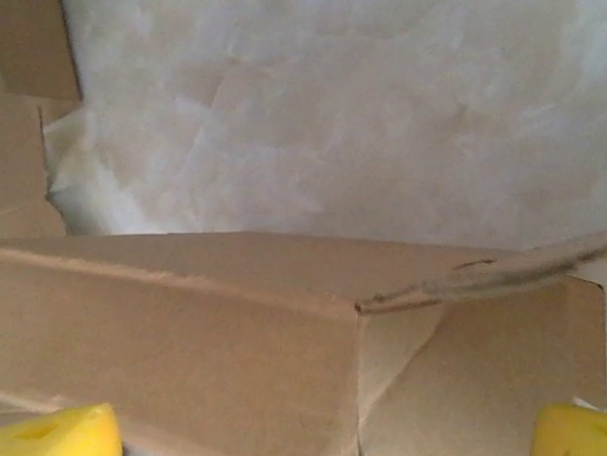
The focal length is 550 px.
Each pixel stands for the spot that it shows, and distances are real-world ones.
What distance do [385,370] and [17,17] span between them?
33.7 centimetres

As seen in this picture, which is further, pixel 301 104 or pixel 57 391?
pixel 301 104

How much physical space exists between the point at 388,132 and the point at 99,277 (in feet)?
0.511

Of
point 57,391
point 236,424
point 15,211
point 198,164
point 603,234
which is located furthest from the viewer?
point 15,211

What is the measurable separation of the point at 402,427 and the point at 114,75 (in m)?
0.310

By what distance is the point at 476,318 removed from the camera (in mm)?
113

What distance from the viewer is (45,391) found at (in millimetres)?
153

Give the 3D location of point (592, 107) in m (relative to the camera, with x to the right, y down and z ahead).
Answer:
(0.112, -0.047, 0.206)

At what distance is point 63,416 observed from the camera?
0.085 metres

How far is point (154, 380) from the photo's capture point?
13.0cm

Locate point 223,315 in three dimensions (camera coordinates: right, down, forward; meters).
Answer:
(-0.017, 0.019, 0.118)

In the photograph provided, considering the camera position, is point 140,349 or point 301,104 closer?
point 140,349

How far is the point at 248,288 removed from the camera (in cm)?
11.5

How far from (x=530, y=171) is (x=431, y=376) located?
14.1 cm

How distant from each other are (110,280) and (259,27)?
19.0 cm

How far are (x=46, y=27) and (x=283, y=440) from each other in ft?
1.101

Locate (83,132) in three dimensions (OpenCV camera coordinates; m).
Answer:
(-0.147, -0.064, 0.369)

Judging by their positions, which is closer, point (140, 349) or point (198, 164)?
point (140, 349)

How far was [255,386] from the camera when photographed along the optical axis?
0.375 ft

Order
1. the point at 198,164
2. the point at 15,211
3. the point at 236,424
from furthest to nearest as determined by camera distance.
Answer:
1. the point at 15,211
2. the point at 198,164
3. the point at 236,424

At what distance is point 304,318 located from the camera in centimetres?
10.7

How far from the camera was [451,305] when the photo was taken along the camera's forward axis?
0.360 ft

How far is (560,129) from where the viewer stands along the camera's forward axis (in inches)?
8.39
